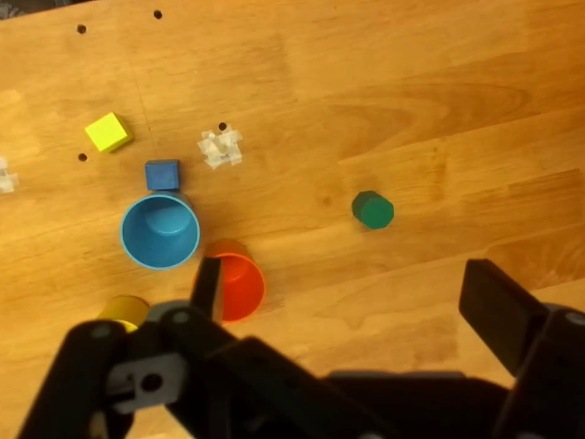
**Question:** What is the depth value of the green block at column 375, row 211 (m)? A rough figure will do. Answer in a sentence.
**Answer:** Relative to the camera, the green block at column 375, row 211 sits at a depth of 0.50 metres.

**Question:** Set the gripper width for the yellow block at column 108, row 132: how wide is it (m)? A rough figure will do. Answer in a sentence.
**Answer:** To fit around the yellow block at column 108, row 132, the fingers should spread 0.04 metres.

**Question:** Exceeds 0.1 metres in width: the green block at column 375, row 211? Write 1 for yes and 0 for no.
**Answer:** 0

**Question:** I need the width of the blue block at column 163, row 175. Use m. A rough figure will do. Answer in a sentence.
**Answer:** The real width of the blue block at column 163, row 175 is roughly 0.04 metres.

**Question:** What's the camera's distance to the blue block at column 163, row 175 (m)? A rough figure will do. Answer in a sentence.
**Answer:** From where the picture was taken, the blue block at column 163, row 175 is about 0.48 metres away.

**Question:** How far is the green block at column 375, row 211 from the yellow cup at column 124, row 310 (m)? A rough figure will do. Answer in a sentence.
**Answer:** A string stretched from the green block at column 375, row 211 to the yellow cup at column 124, row 310 would measure 0.30 metres.

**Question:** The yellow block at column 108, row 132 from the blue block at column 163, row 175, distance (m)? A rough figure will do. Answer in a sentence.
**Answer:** The distance separating the yellow block at column 108, row 132 and the blue block at column 163, row 175 is roughly 0.07 metres.

